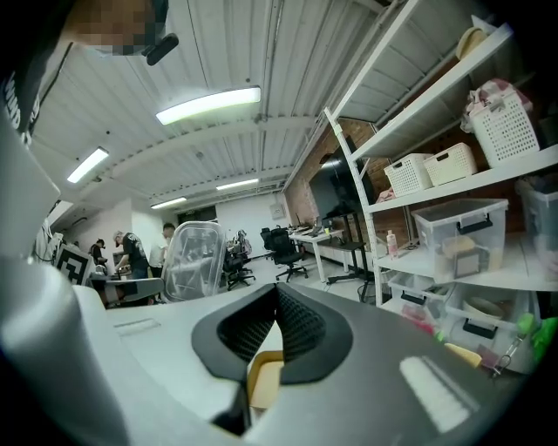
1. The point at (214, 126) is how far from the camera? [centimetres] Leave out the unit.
177.9
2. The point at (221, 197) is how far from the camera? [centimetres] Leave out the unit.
455.5
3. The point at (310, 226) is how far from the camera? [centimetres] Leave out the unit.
341.8
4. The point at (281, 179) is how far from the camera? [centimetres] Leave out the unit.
455.9
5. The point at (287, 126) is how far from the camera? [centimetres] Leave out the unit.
204.7
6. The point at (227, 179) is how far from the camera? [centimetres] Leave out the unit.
367.4
